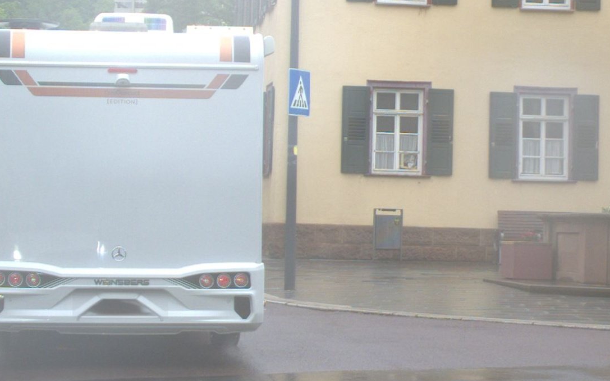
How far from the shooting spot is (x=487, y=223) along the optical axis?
3432 centimetres

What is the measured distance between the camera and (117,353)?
14.4m

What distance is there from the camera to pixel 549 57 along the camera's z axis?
34583 millimetres

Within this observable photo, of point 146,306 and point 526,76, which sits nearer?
point 146,306

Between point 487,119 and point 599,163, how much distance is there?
7.13ft

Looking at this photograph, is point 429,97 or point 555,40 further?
point 429,97

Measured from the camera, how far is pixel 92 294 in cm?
1441

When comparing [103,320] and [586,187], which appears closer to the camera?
[103,320]

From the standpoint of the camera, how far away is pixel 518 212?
34.3 metres

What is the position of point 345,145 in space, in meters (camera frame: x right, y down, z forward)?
(0.72, -0.80, 34.15)

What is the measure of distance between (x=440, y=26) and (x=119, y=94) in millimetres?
20316

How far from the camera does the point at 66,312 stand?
1439 cm

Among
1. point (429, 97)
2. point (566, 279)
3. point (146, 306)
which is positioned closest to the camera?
point (146, 306)

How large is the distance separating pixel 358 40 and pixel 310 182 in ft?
8.74

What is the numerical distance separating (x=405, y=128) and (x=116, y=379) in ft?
82.8

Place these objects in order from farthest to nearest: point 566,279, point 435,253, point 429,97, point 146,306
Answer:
1. point 429,97
2. point 435,253
3. point 566,279
4. point 146,306

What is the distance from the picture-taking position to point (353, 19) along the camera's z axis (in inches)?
1347

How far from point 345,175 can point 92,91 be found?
778 inches

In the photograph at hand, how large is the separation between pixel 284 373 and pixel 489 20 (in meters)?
20.7

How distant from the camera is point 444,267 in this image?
3420 centimetres

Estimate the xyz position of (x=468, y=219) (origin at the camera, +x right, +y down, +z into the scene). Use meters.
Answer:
(2.92, 0.50, 34.30)

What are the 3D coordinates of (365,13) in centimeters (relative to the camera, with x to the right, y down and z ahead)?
(106, -313, 3425)

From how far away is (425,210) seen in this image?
34245mm
